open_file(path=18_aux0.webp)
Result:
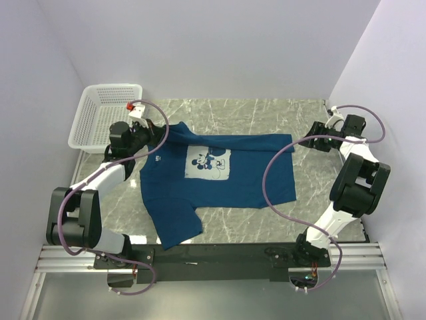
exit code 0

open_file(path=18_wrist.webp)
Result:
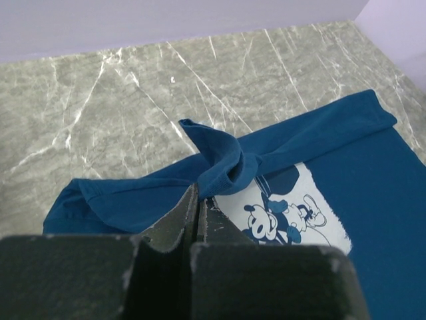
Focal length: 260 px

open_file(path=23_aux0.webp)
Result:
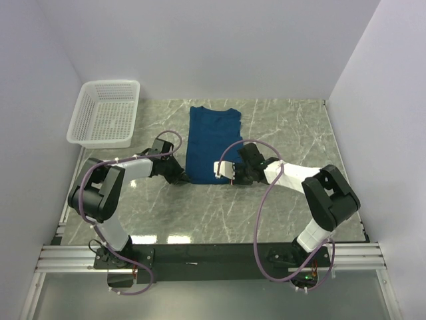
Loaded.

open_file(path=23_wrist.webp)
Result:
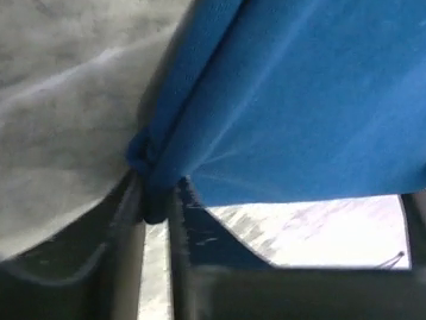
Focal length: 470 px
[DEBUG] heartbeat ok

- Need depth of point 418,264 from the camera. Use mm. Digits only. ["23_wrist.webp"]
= 273
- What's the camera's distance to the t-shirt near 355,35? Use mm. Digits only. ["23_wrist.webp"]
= 160
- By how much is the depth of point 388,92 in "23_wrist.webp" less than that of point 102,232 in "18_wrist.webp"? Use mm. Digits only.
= 88
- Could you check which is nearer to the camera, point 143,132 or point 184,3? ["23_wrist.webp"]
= point 184,3
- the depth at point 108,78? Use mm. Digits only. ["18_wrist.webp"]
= 397
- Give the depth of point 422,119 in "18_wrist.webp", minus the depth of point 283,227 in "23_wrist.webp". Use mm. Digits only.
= 293
